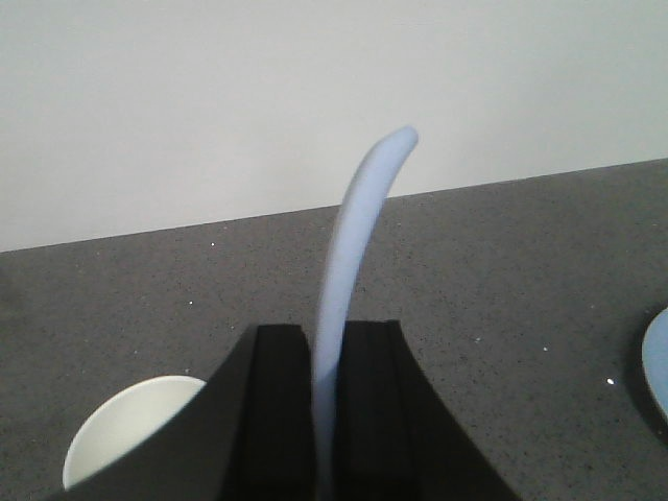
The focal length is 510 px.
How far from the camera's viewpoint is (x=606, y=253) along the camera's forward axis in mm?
568

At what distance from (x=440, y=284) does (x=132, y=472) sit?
20.13 inches

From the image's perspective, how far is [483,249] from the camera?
594 millimetres

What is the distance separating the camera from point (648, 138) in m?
0.70

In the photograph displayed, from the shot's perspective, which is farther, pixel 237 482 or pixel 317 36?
pixel 317 36

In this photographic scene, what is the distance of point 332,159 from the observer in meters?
0.67

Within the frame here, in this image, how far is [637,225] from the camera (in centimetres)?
60.2

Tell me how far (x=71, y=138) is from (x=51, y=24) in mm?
128

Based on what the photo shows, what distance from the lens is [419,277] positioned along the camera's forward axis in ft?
1.86

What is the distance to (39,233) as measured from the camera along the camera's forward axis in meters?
0.68

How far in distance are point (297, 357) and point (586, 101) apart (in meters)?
0.68

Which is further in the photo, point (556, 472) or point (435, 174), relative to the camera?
point (435, 174)

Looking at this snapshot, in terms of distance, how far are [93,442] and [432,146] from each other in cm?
52.0

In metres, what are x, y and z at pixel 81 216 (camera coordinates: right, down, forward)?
(-0.310, -0.017, 0.674)

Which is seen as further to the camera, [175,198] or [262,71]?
[175,198]

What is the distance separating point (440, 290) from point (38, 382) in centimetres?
40.6

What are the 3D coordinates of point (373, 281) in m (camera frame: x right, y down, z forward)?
(0.057, 0.057, 0.567)

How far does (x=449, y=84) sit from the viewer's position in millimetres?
630

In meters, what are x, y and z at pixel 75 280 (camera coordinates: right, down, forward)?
(-0.293, 0.060, 0.620)

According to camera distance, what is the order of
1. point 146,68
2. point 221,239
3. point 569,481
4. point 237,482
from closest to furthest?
point 237,482 < point 569,481 < point 146,68 < point 221,239

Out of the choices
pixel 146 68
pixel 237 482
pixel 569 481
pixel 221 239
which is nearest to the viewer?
pixel 237 482

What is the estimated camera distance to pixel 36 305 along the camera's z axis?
590 millimetres

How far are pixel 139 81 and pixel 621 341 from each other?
0.56 meters
